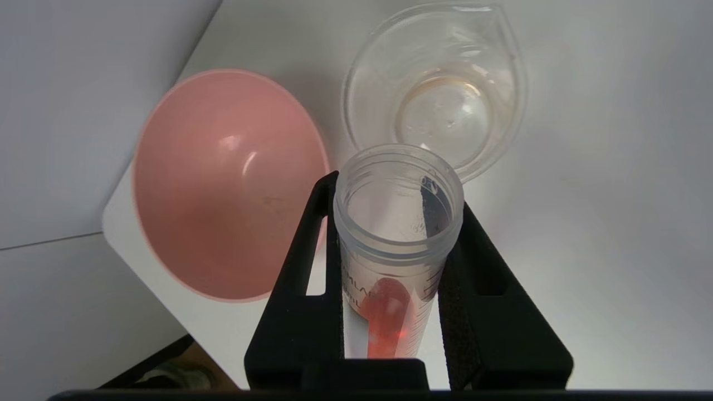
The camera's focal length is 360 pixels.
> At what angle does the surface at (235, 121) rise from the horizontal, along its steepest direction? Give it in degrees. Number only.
57
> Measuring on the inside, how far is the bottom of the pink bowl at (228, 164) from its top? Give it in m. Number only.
0.07
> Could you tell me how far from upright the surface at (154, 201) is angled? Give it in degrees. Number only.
16
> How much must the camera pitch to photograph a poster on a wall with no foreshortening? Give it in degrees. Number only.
73
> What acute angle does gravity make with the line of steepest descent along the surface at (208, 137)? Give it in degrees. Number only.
35
